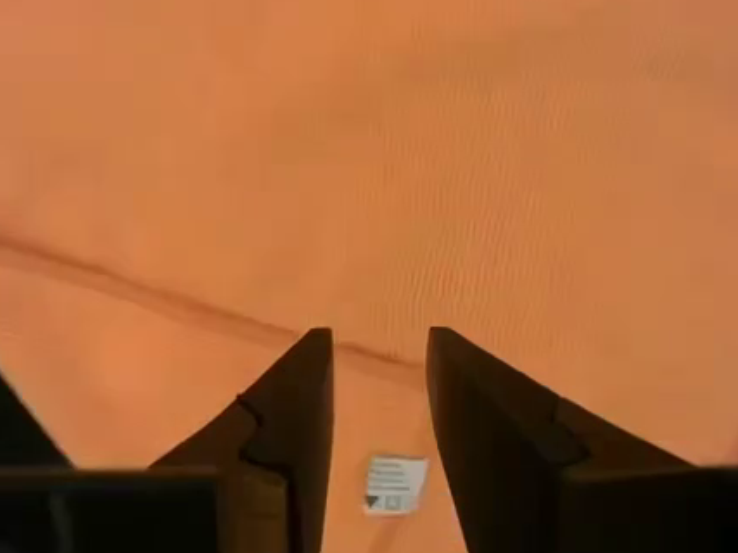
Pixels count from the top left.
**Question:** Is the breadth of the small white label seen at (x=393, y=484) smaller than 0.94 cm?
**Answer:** No.

